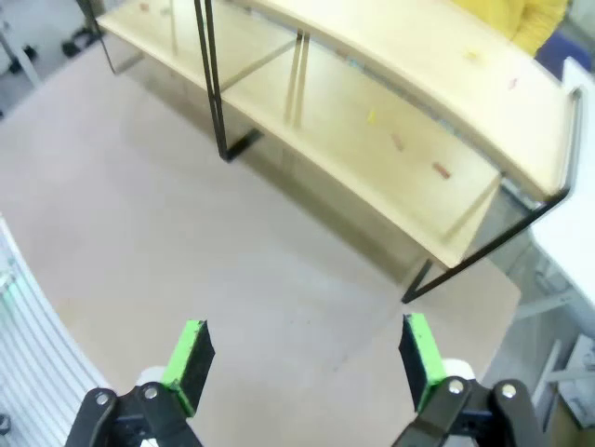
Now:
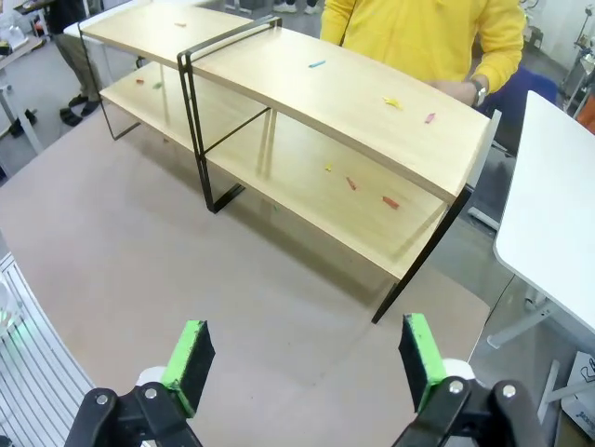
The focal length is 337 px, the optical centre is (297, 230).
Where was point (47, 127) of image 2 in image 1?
[49, 62]
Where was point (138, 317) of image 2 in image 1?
[136, 283]
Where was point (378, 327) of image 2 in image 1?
[409, 308]
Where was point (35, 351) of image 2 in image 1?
[26, 313]
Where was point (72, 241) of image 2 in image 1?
[62, 192]
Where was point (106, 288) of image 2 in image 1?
[100, 248]
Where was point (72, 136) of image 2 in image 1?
[71, 70]
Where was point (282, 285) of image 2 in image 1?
[303, 252]
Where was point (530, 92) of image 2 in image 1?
[569, 58]
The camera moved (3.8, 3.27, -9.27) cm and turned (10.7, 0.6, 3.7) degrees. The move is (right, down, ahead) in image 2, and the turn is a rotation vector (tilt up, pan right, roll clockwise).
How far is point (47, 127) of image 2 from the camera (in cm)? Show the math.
In image 1: (49, 62)
Lens distortion: too large to triangulate
Depth ≈ 217.0 cm
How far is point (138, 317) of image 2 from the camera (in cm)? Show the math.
In image 1: (136, 283)
Lens distortion: too large to triangulate
Depth ≈ 55.9 cm
